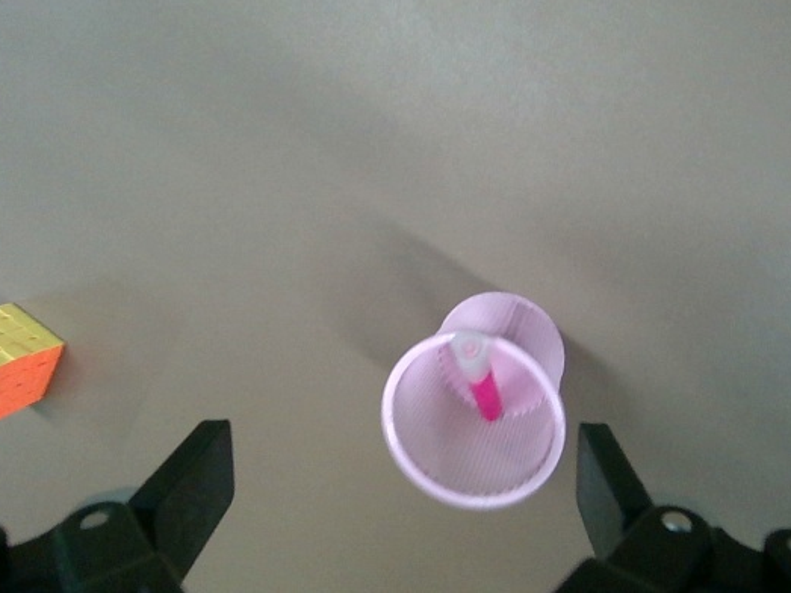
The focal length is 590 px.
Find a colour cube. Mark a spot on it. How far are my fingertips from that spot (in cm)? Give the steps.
Where the fingertips would meet: pixel (404, 458), depth ≈ 16.4 cm
Colour cube: pixel (6, 359), depth ≈ 41.7 cm
Ahead = object depth − fingertip depth = 41.7 − 16.4 = 25.3 cm
Right of the fingertips ≈ -30.2 cm
Down from the fingertips ≈ 2.6 cm
Total distance = √(ahead² + right² + down²) = √(25.3² + (-30.2)² + 2.6²) = 39.5 cm
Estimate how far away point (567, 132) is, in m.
0.339
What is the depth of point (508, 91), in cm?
34.4
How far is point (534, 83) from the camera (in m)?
0.340
